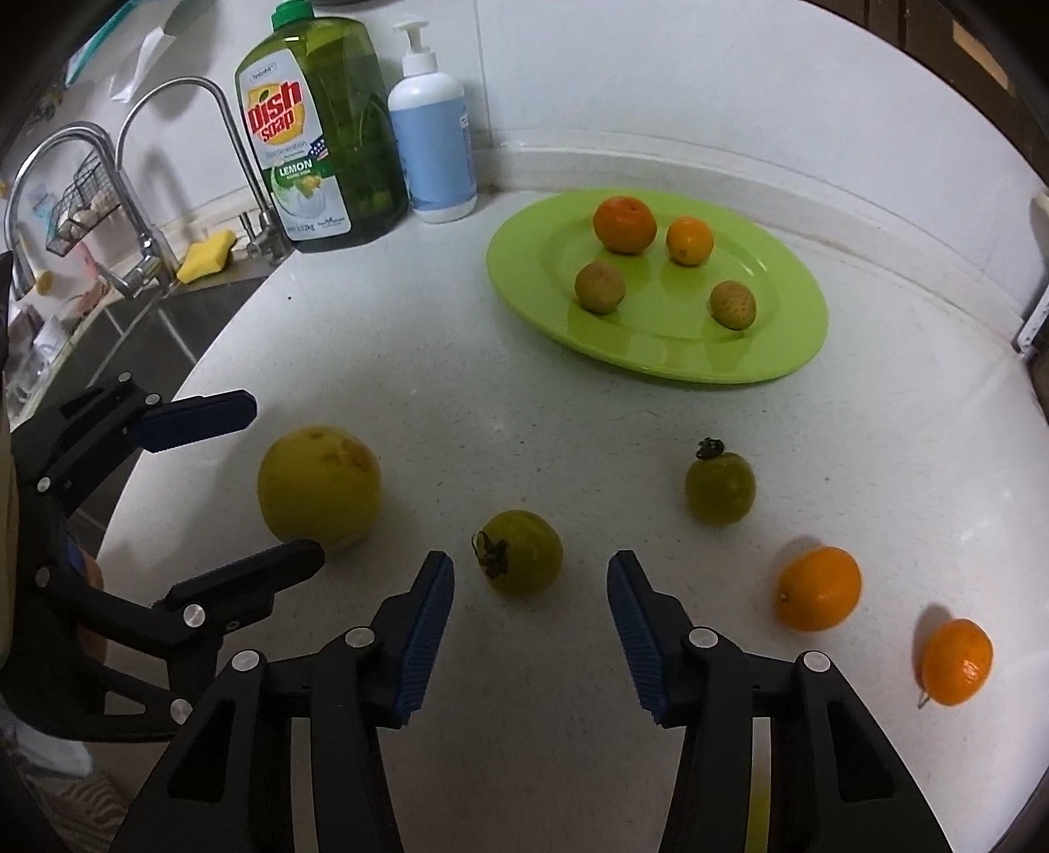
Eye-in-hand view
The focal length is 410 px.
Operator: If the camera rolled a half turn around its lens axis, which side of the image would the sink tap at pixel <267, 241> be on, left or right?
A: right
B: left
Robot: A
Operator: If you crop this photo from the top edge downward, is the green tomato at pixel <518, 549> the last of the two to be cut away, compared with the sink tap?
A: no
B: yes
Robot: B
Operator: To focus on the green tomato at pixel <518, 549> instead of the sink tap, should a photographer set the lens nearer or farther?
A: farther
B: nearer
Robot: B
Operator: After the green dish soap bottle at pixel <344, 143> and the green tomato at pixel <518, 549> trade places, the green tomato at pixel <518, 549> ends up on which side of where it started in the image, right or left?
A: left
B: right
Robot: A
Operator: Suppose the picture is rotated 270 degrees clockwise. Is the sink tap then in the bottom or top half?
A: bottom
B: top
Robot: A
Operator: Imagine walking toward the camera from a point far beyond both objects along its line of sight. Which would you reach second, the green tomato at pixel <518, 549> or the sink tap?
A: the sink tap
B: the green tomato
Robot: B
